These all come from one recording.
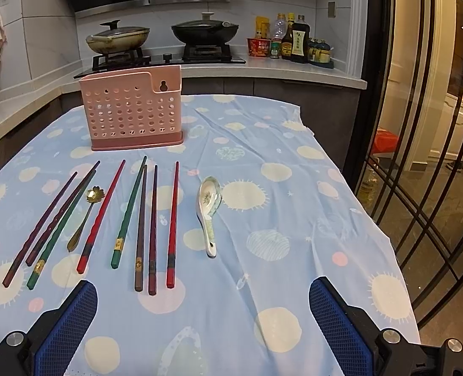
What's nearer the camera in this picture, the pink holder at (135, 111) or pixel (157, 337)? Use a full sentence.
Between the pink holder at (135, 111) and pixel (157, 337), the lens is nearest to pixel (157, 337).
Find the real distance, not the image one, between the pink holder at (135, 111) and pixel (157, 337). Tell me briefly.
Straight-line distance, the pink holder at (135, 111) to pixel (157, 337): 37.6 cm.
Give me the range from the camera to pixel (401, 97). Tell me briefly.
The z-distance from the camera to pixel (401, 97) is 90.4 cm.
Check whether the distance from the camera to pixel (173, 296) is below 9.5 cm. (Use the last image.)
No
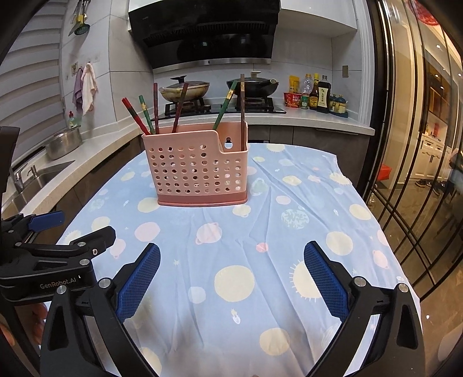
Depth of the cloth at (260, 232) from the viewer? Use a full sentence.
The cloth at (260, 232) has a depth from the camera of 28.2 cm.
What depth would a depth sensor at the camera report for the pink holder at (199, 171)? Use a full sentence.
In camera coordinates, the pink holder at (199, 171) has a depth of 30.3 cm.
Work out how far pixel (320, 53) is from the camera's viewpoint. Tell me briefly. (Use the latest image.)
In camera coordinates, pixel (320, 53) has a depth of 96.1 cm.
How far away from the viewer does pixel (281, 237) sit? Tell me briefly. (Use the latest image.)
The camera sees pixel (281, 237) at a depth of 26.9 cm.
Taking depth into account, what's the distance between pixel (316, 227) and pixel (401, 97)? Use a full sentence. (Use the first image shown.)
The direct distance between pixel (316, 227) and pixel (401, 97) works out to 96.7 cm.
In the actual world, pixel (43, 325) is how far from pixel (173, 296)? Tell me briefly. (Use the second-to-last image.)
The distance separating pixel (43, 325) and pixel (173, 296) is roughly 17.2 cm.
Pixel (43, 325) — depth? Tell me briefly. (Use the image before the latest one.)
The depth of pixel (43, 325) is 6.3 cm.
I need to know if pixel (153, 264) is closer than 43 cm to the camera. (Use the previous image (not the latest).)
Yes
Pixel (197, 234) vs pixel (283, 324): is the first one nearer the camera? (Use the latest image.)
No
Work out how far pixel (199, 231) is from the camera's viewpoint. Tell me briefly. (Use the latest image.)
The image puts pixel (199, 231) at a depth of 28.6 cm.
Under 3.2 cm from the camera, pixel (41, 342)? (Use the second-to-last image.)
No
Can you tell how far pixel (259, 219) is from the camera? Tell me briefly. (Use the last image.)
The range from the camera to pixel (259, 219) is 30.6 cm.
